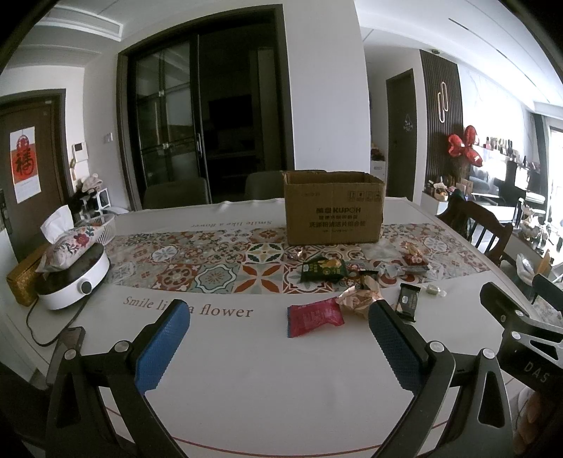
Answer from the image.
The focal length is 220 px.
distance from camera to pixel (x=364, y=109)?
Looks like 131.6 centimetres.

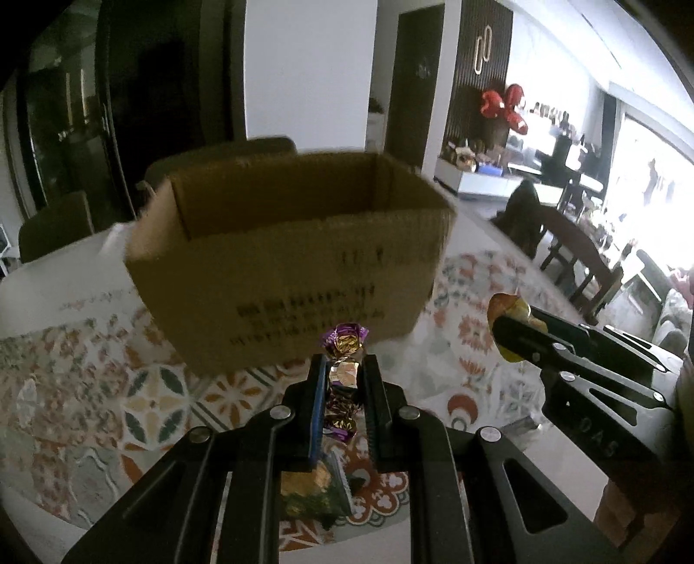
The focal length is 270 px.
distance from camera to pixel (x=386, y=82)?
Looks like 256.3 centimetres.

